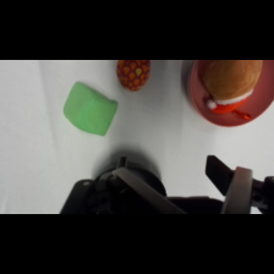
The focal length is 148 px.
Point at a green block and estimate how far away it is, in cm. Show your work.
Pixel: (91, 108)
Opposite edges: (67, 99), (112, 121)
Size in pixels = sqrt((112 - 67)^2 + (121 - 99)^2) = 50 px
Actual size ≈ 10.1 cm
Depth = focal length * actual size / size in pixels = 148 * 10.1 / 50 = 29.9 cm
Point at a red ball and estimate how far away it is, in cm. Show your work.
Pixel: (134, 72)
Opposite edges: (118, 75), (148, 75)
Size in pixels = 148 - 118 = 30 px
Actual size ≈ 5.6 cm
Depth = focal length * actual size / size in pixels = 148 * 5.6 / 30 = 27.6 cm
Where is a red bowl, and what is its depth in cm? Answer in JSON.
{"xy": [208, 109], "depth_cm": 32.6}
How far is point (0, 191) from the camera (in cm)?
36.3
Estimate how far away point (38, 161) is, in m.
0.350
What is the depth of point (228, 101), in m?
0.286
